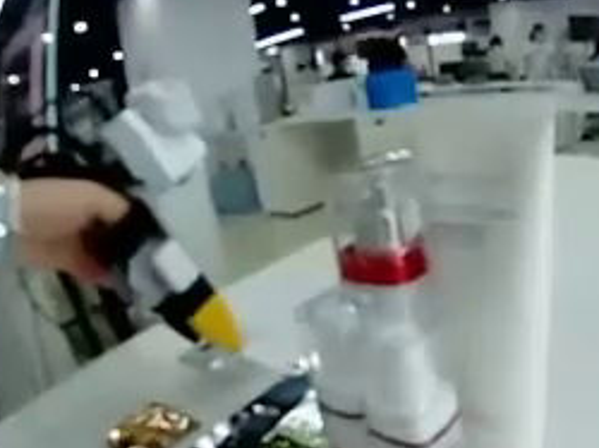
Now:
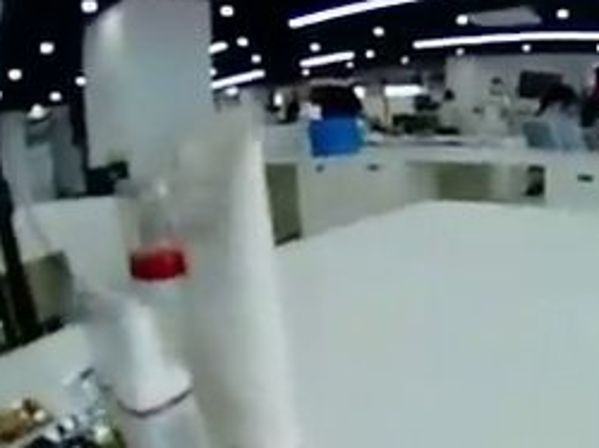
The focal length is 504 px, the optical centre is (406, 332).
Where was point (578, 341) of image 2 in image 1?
out of view
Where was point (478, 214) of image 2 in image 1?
[559, 172]
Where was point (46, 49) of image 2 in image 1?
[80, 28]
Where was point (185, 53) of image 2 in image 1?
[226, 18]
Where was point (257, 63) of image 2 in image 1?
[296, 21]
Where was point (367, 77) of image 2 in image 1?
[410, 28]
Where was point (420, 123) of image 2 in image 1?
[469, 70]
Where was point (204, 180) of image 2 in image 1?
[476, 181]
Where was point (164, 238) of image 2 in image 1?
[390, 239]
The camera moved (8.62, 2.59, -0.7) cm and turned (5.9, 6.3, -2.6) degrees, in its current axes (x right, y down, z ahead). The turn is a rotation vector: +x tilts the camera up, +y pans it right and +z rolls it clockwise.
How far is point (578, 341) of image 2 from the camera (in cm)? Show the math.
Match in image 1: out of view, so can't triangulate
Depth ≈ 43.8 cm
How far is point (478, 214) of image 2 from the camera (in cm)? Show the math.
Match in image 1: (559, 172)
Lens distortion: too large to triangulate
Depth ≈ 108.6 cm
